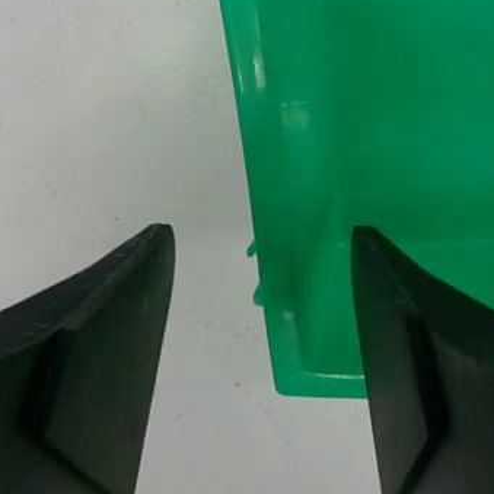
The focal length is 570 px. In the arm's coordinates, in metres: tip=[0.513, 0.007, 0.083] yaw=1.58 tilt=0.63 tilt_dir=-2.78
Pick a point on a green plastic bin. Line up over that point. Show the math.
Green plastic bin: at (484, 15)
Going straight down, the gripper lands at: (260, 261)
Offset right in the picture ≈ 0.059 m
Offset up in the picture ≈ 0.065 m
Picture right, in the arm's axes = (cos(yaw), sin(yaw)) = (cos(1.58), sin(1.58)) = (-0.009, 1.000)
Picture up, in the arm's axes = (-sin(yaw), cos(yaw)) = (-1.000, -0.009)
Move = offset right * picture right + offset up * picture up = 0.059 * (-0.009, 1.000) + 0.065 * (-1.000, -0.009) = (-0.066, 0.058) m
Goal = tip + move = (0.513, 0.007) + (-0.066, 0.058) = (0.447, 0.065) m
Length of the move = sqrt((-0.066)^2 + 0.058^2) = 0.088 m
Lined up to begin with (within 0.02 m)? 0.088 >= 0.02, so no
